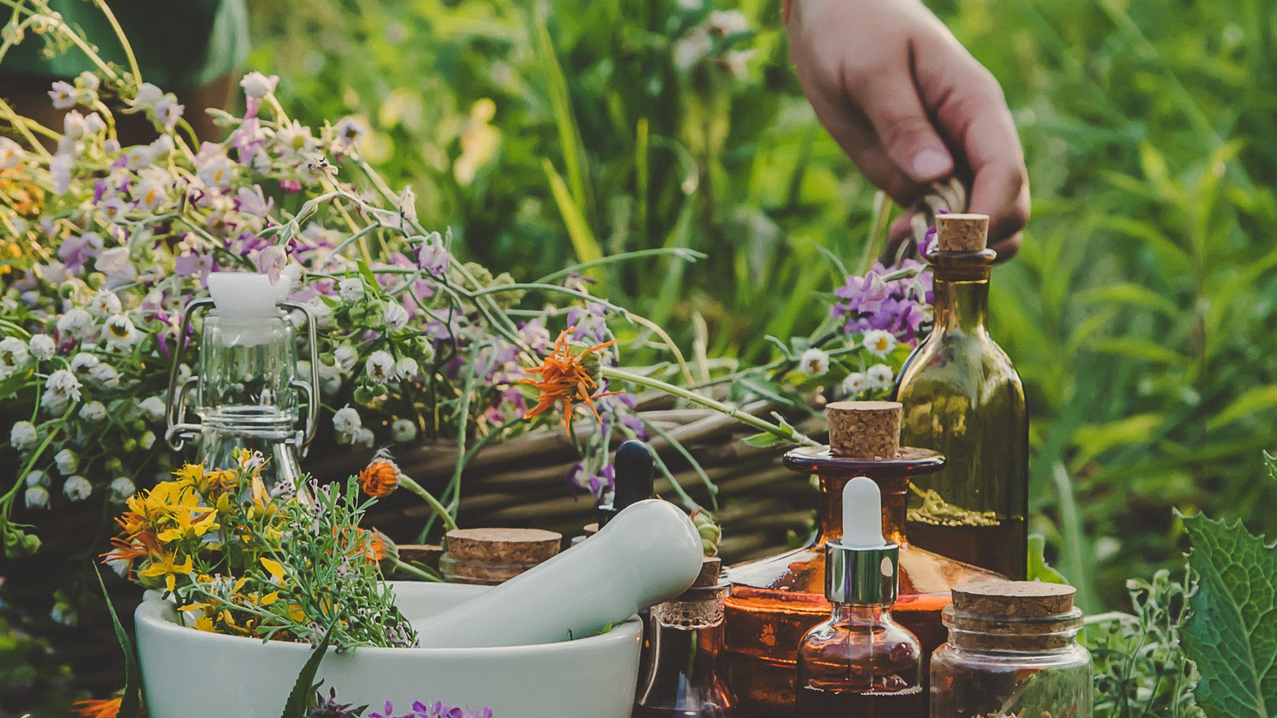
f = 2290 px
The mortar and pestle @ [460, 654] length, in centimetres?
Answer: 16.1 centimetres
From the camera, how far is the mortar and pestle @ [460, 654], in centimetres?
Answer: 63.8 centimetres
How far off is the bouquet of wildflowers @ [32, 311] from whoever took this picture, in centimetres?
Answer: 77.7 centimetres
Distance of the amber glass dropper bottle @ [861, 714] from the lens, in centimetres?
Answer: 66.5 centimetres
